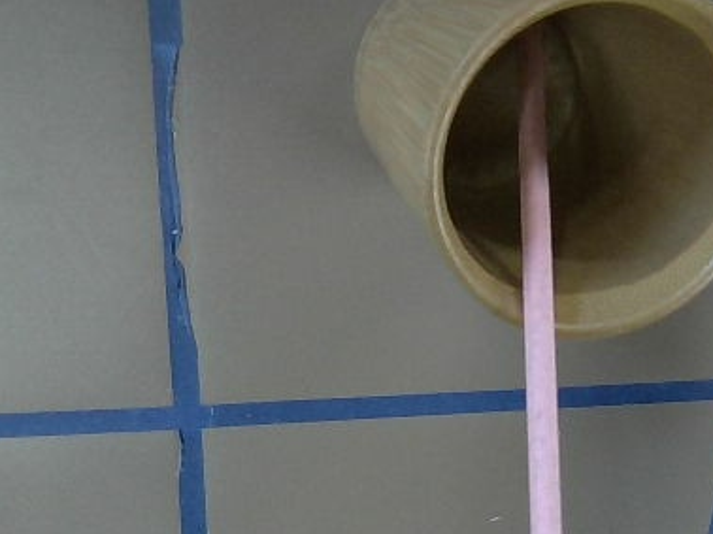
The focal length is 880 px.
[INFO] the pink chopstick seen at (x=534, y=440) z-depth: 19.5 centimetres
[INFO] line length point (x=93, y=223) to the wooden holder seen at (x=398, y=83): 13.5 centimetres
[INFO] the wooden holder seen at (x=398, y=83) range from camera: 22.7 centimetres
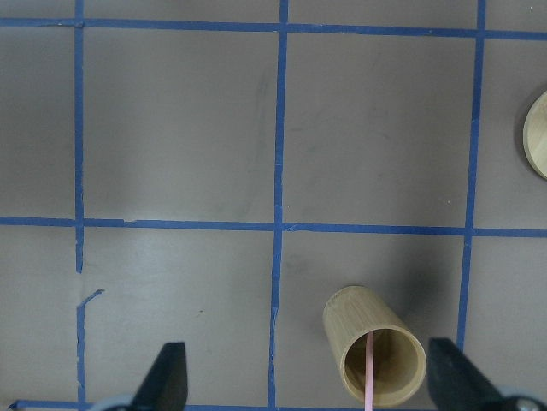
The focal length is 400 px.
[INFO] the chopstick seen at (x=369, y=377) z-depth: 39.7 centimetres
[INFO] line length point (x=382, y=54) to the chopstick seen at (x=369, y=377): 36.2 centimetres
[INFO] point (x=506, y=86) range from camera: 48.0 centimetres
